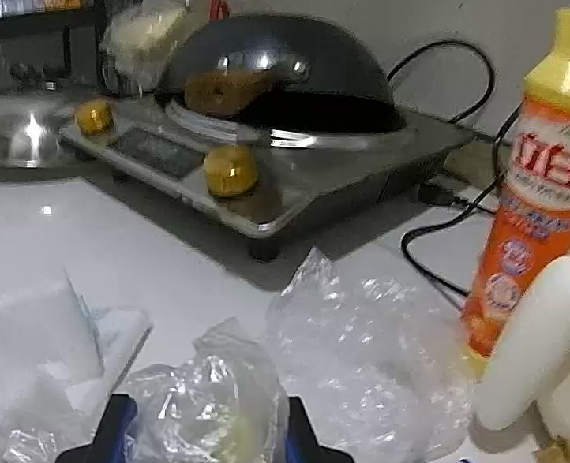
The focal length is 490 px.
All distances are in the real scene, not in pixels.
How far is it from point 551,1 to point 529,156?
16.45 inches

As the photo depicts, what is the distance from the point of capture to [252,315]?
346 millimetres

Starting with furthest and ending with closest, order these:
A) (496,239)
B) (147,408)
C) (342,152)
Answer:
1. (342,152)
2. (496,239)
3. (147,408)

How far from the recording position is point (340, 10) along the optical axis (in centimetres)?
71.3

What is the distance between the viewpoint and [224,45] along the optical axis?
1.696 ft

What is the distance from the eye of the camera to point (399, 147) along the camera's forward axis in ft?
1.549

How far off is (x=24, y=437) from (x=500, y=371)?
9.43 inches

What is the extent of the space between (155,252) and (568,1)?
1.875ft

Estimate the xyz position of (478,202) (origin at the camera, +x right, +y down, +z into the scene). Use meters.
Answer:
(0.236, -0.039, 0.558)

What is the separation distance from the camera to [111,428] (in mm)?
91

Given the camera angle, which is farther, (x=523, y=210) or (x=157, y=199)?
(x=157, y=199)

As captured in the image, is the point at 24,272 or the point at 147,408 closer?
the point at 147,408

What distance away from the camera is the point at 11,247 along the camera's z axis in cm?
39.6

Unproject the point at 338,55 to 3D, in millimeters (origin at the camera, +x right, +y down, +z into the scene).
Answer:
(65, -198, 520)

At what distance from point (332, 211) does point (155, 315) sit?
18.4cm

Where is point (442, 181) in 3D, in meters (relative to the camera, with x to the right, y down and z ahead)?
(0.210, -0.069, 0.618)

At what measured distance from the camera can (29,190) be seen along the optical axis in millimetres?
508

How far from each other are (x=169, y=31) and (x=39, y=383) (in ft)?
1.983

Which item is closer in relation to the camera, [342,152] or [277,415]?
[277,415]

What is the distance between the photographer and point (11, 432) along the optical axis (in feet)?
0.627

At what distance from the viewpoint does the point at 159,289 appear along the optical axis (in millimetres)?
360

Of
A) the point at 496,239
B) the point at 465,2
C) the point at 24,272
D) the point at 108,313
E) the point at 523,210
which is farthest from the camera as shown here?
the point at 465,2

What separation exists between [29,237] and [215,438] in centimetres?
38.2
